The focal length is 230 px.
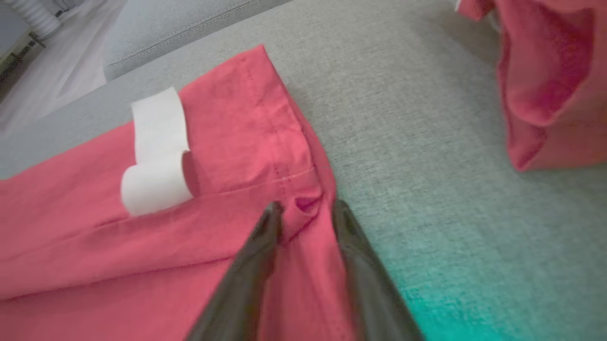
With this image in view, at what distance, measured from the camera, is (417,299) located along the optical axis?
0.08 meters

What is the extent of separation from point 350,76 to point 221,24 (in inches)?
12.92

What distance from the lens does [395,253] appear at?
3.39 inches

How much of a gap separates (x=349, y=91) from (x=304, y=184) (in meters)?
0.06

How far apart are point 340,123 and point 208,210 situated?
0.08 m

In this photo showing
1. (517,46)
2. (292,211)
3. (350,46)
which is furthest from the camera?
(350,46)

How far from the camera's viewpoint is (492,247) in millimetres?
80

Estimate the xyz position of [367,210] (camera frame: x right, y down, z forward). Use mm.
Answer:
(26, 8, 95)

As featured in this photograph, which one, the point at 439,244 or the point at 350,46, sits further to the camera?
the point at 350,46

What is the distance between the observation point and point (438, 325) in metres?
0.07

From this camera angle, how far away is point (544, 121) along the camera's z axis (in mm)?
67

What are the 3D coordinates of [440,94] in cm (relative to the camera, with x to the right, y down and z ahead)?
(6.7, -4.7, 11.3)

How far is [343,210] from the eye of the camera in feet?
0.31

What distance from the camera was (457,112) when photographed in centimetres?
10.6

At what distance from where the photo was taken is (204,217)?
110 mm

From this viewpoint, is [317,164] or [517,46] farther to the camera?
[317,164]

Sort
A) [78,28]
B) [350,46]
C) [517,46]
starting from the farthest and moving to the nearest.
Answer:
[78,28]
[350,46]
[517,46]

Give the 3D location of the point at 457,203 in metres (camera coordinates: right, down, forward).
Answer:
(0.059, 0.005, 0.089)

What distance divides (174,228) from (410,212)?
10.4 cm

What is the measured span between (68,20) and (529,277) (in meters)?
3.60

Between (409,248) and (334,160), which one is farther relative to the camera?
(334,160)

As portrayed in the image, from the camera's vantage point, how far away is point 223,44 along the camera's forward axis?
0.21 meters

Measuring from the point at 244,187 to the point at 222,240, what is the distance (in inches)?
1.03
